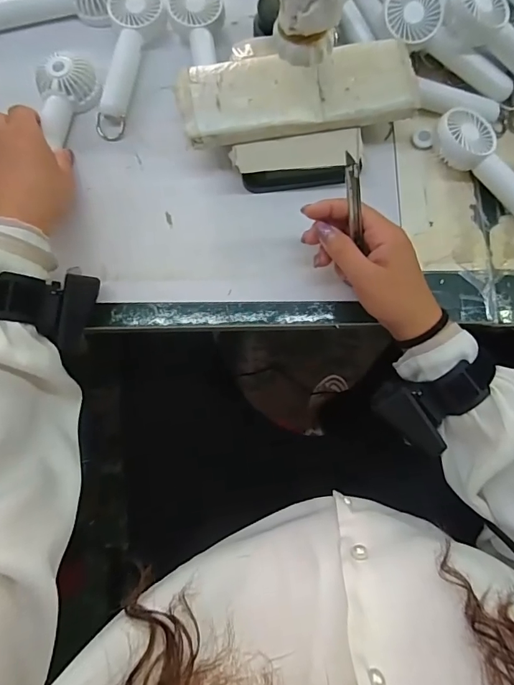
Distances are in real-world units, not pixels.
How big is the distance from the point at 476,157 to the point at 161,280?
316mm

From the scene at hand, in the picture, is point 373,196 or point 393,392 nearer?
point 393,392

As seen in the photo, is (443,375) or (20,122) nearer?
(443,375)

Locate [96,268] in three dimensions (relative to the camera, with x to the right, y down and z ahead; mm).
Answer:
(-148, -71, 414)

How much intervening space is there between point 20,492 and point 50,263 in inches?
6.67

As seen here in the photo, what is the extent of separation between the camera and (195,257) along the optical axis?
1.355ft

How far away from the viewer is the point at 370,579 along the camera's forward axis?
0.848 ft

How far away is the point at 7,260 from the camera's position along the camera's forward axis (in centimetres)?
32.8

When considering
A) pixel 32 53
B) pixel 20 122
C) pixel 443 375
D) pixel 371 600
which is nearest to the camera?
pixel 371 600

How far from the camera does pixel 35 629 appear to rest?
0.284 metres

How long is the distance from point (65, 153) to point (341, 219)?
0.915ft

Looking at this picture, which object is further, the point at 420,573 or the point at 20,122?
the point at 20,122

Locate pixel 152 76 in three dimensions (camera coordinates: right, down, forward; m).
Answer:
(-0.107, -0.277, 0.439)

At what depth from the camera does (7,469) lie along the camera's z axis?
31.9 cm

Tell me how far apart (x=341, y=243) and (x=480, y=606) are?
251 millimetres

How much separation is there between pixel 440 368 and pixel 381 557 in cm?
14.6

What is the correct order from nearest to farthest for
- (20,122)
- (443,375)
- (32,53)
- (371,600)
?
(371,600)
(443,375)
(20,122)
(32,53)

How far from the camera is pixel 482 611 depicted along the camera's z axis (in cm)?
23.1

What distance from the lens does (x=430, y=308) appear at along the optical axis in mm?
344

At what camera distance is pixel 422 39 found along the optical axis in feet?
1.281

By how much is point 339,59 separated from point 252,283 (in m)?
0.224

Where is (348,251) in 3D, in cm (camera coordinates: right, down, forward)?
(7.5, -7.5, 34.2)

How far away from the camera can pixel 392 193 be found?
0.414 meters
